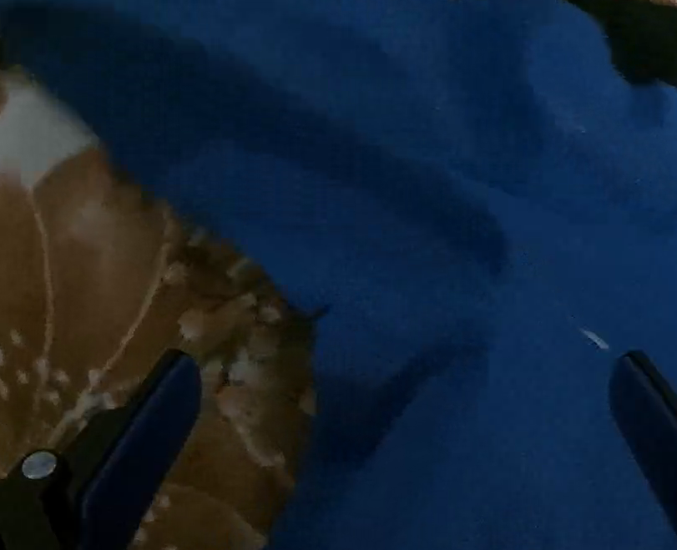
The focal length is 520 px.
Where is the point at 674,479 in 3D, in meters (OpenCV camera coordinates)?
(0.060, 0.040, 0.074)

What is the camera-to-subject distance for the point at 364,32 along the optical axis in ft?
0.568

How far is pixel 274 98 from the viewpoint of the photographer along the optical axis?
16.4cm

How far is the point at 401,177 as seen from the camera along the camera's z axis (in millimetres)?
156

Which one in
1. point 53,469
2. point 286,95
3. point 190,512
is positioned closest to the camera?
point 53,469

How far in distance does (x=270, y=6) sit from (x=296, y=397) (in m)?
0.142

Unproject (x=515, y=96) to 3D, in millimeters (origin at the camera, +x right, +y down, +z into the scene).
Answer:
(62, -63, 164)

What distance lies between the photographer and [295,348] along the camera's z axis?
0.515ft

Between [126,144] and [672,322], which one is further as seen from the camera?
[126,144]

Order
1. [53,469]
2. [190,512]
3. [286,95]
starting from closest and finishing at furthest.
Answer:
[53,469] → [190,512] → [286,95]

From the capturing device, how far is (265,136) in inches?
6.40

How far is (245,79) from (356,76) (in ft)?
0.126

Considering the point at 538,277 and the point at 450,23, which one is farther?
the point at 450,23

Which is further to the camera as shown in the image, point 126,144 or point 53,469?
point 126,144

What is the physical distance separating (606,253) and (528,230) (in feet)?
0.097

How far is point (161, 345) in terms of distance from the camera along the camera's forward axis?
15.3cm

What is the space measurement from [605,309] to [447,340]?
5.4 centimetres

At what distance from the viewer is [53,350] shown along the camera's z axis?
0.485 feet

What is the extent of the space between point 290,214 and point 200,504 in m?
0.094

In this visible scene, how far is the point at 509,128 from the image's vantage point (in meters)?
0.163

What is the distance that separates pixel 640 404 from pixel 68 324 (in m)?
0.162

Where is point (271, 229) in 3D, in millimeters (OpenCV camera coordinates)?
(-21, -14, 158)

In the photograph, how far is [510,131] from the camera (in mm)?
162
